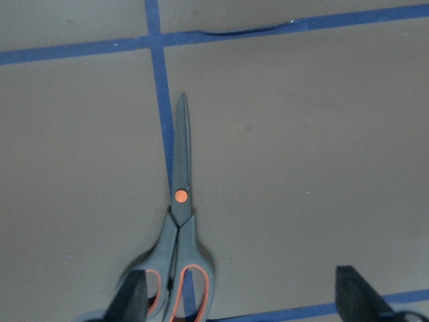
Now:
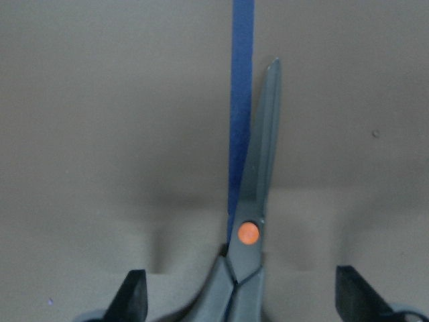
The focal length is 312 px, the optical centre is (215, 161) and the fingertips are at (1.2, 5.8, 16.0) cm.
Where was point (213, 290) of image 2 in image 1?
[165, 233]
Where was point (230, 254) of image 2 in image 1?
[173, 210]
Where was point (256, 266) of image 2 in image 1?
[189, 215]
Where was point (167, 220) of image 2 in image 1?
[133, 195]
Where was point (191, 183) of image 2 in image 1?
[144, 172]
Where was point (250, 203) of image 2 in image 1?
[179, 178]
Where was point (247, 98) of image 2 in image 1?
[170, 117]
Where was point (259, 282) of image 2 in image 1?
[192, 223]
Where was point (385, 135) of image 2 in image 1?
[254, 127]
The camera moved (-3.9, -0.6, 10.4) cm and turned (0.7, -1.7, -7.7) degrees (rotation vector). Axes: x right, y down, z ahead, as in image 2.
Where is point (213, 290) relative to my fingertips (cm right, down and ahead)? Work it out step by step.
In image 1: (165, 233)
Lens distortion: small
Corrected for the turn = (165, 233) rotated by (-0.7, 1.7, 7.7) degrees = (165, 230)
Shift in y = 230 - 290 = -60 px
Pixels from centre = 230 - 161 = 69 px
Depth = (focal length * move down - pixels from centre * move ahead) / shift = (312 * (-0.6) - 69 * 10.4) / (-60) = (-187.2 - 717.6) / (-60) = -904.8 / (-60) = 15.1 cm
Right of the camera = (x - centre x) * depth / focal length = (213 - 215) * 15.1 / 312 = -0.1 cm
Down from the camera = (y - centre y) * depth / focal length = (290 - 161) * 15.1 / 312 = 6.2 cm
Offset = (right, down, depth) - fingertips = (-0.1, 6.2, 15.1) - (1.2, 5.8, 16.0) = (-1.3, 0.4, -0.9) cm
Would the fingertips close on that exact spot? yes
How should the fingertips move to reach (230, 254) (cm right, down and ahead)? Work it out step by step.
In image 1: (173, 210)
Lens distortion: small
Corrected for the turn = (173, 210) rotated by (-0.7, 1.7, 7.7) degrees = (176, 208)
Shift in x = 176 - 230 = -54 px
Pixels from centre = 176 - 215 = -39 px
Depth = (focal length * move right - pixels from centre * move ahead) / shift = (312 * (-3.9) - (-39) * 10.4) / (-54) = (-1216.8 - (-405.6)) / (-54) = -811.2 / (-54) = 15.0 cm
Right of the camera = (x - centre x) * depth / focal length = (230 - 215) * 15.0 / 312 = 0.7 cm
Down from the camera = (y - centre y) * depth / focal length = (254 - 161) * 15.0 / 312 = 4.5 cm
Offset = (right, down, depth) - fingertips = (0.7, 4.5, 15.0) - (1.2, 5.8, 16.0) = (-0.5, -1.3, -1.0) cm
Would the fingertips close on that exact spot? maybe
